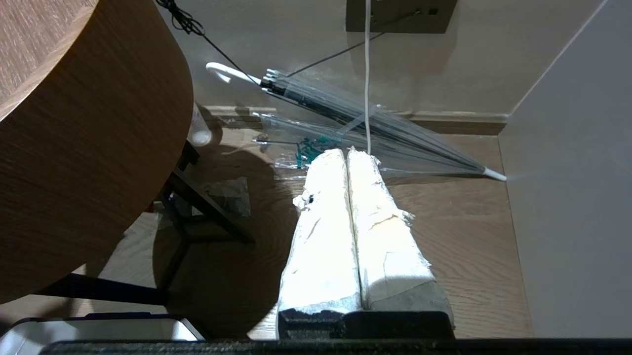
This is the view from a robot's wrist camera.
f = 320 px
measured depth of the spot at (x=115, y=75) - 24.6 centimeters
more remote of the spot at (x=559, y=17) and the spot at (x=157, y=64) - the spot at (x=559, y=17)
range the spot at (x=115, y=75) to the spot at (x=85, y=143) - 5.7 centimeters
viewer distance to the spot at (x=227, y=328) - 67.5 centimeters
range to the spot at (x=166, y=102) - 31.7 centimeters
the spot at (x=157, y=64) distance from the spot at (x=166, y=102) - 3.7 centimeters
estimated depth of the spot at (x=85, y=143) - 23.7 centimeters
